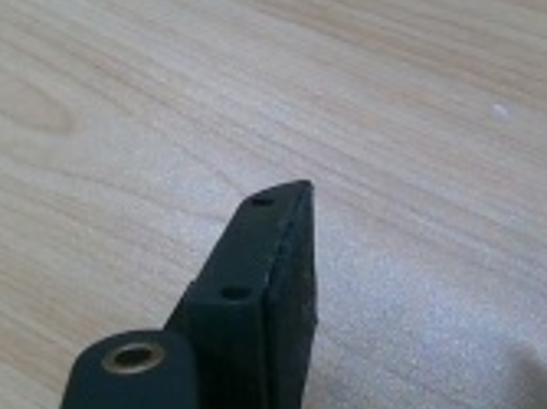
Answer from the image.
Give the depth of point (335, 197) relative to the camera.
Maybe 5.2 inches.
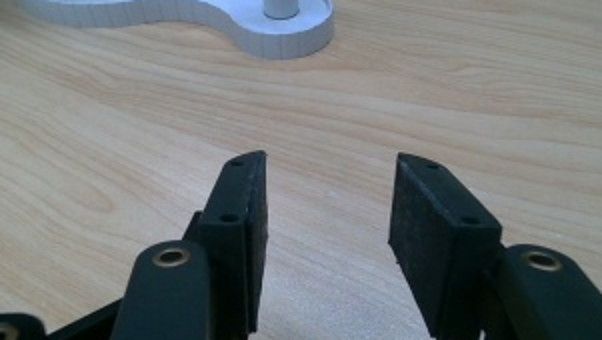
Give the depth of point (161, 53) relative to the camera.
Maybe 9.5 inches.
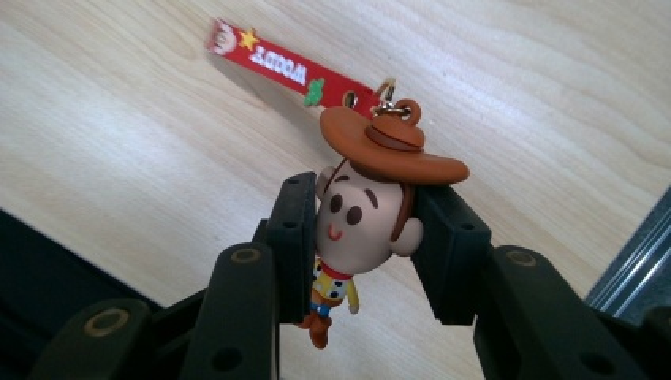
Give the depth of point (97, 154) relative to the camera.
Maybe 7.8 inches.
